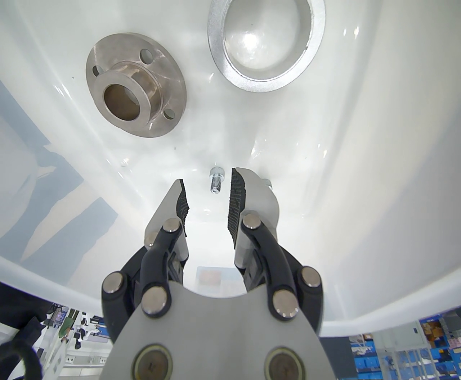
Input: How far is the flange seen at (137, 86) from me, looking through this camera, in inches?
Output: ~3.1 in.
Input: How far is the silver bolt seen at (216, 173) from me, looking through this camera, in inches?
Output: ~5.7 in.
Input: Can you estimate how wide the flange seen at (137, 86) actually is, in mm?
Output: ~46 mm.
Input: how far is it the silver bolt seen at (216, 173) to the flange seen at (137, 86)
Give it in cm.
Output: ~8.2 cm.
